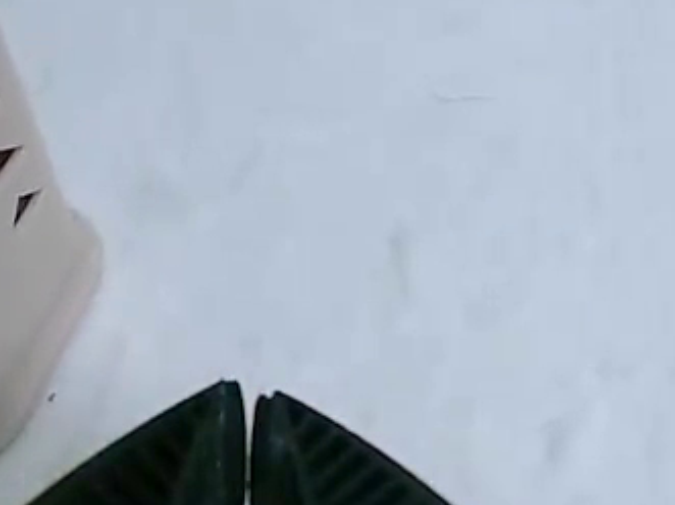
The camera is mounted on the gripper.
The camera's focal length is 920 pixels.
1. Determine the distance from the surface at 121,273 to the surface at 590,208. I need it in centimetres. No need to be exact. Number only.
12
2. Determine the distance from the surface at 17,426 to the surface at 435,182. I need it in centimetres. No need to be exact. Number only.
12
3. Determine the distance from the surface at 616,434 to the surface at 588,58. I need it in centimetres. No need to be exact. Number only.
11
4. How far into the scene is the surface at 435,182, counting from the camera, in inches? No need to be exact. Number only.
10
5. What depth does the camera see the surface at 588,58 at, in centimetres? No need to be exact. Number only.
27
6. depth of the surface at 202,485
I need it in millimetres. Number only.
117
